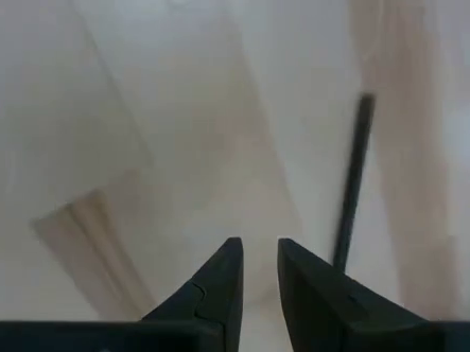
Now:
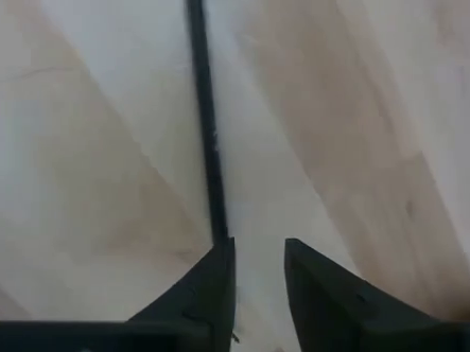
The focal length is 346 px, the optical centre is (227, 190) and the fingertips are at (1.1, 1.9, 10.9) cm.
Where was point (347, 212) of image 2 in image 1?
[406, 275]
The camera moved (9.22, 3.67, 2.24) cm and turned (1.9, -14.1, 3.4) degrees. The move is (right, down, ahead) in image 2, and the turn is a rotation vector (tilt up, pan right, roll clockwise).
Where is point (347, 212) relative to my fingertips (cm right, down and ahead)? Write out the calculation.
Same point in image 1: (406, 275)
Lens distortion: small
With the camera's turn undone = (406, 275) rotated by (-1.9, 14.1, -3.4) degrees = (542, 289)
Shift in x = 542 − 347 = 195 px
Pixels from centre = 542 − 227 = 315 px
Depth = (focal length × move right − pixels from centre × move ahead) / shift = (346 × 9.22 − 315 × 2.24) / 195 = (3190.12 − 705.6) / 195 = 2484.52 / 195 = 12.7 cm
Right of the camera = (x − centre x) × depth / focal length = (347 − 227) × 12.7 / 346 = 4.4 cm
Down from the camera = (y − centre y) × depth / focal length = (212 − 190) × 12.7 / 346 = 0.8 cm
From the fingertips = (right, down, depth) − fingertips = (4.4, 0.8, 12.7) − (1.1, 1.9, 10.9) = (3.3, -1.1, 1.8) cm
Is that point where the fingertips would close? no
